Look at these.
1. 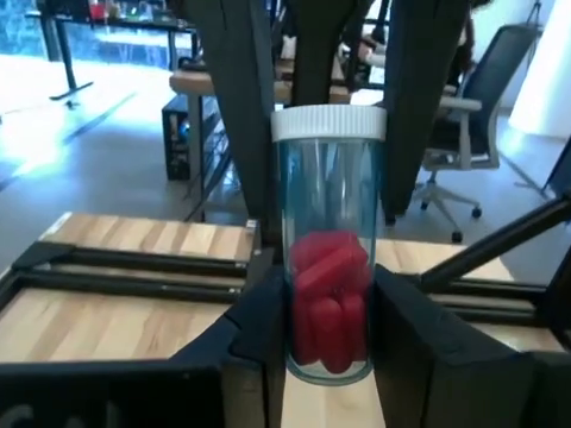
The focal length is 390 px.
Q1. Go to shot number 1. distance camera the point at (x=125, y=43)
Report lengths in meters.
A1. 4.19 m

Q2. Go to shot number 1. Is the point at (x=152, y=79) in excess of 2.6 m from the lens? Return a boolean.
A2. true

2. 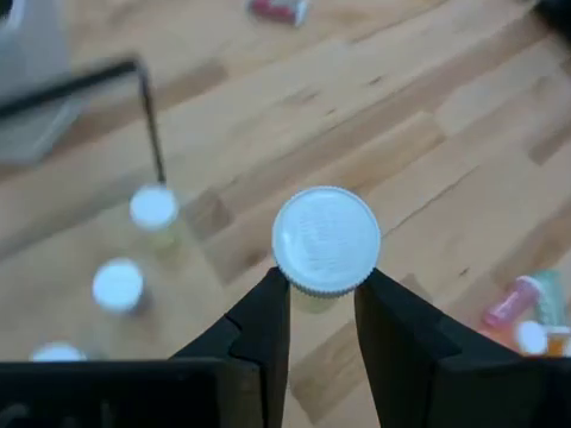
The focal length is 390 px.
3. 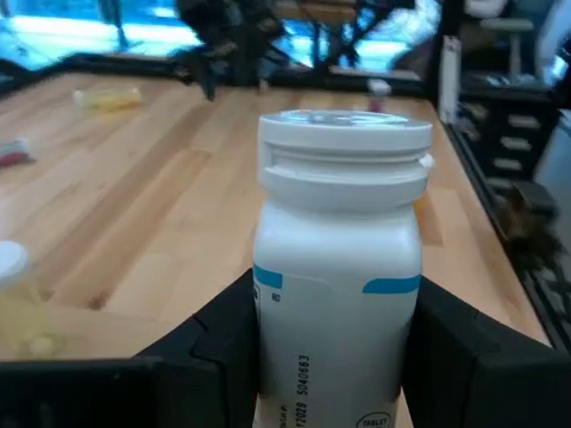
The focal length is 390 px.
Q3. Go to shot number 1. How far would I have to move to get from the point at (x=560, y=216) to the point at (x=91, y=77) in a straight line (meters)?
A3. 4.87 m

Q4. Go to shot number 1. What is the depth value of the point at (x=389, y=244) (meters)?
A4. 0.67 m

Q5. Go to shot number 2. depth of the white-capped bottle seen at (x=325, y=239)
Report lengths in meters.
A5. 0.09 m

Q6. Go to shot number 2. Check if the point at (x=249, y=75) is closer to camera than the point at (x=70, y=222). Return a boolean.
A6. false

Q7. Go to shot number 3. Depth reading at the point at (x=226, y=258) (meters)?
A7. 0.33 m

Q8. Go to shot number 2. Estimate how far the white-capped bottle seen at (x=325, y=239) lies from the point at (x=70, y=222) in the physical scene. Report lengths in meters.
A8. 0.30 m

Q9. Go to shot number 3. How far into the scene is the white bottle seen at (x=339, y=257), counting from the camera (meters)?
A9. 0.07 m

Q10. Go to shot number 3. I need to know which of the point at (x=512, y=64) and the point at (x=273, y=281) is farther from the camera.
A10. the point at (x=512, y=64)

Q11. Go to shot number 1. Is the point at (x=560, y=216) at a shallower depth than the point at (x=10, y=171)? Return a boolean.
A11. true

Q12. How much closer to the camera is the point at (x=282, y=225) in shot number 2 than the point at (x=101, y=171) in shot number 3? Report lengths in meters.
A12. 0.36 m

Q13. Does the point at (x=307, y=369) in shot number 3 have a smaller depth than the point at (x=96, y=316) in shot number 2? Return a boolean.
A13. true

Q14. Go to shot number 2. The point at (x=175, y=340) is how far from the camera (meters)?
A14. 0.27 m

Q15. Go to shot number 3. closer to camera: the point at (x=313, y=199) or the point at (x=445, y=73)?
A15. the point at (x=313, y=199)

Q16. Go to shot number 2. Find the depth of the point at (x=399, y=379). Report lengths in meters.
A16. 0.07 m

